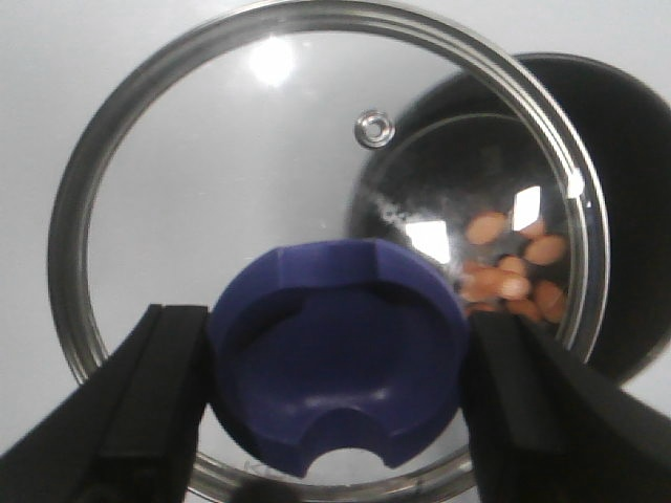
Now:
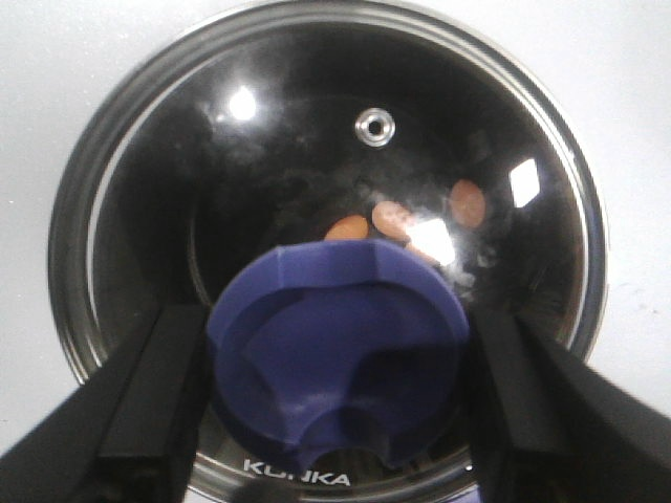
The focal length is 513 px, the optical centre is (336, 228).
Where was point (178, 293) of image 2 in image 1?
hidden
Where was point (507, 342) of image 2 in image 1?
on the gripper
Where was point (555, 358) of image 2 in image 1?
on the gripper
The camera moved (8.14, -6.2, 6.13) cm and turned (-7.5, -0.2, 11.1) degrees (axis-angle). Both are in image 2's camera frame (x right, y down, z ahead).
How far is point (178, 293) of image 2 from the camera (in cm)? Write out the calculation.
In image 1: hidden, so can't triangulate
Depth by eye ≈ 24.0 cm
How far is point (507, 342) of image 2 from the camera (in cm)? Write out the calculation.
In image 1: it moves with the camera, so can't triangulate
Depth by eye ≈ 10.0 cm
